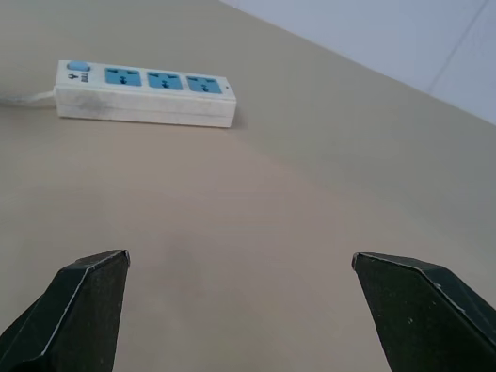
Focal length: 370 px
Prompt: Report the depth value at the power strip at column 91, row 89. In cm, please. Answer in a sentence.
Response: The z-distance from the camera to the power strip at column 91, row 89 is 34.1 cm.

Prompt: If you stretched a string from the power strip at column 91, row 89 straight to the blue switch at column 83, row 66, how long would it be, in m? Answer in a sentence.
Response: The power strip at column 91, row 89 and the blue switch at column 83, row 66 are 0.038 m apart.

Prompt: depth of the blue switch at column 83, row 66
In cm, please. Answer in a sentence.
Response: From the viewpoint of this photo, the blue switch at column 83, row 66 is 35.9 cm away.

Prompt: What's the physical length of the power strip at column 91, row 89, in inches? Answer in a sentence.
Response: A ruler laid along the power strip at column 91, row 89 would read about 6.8 in.

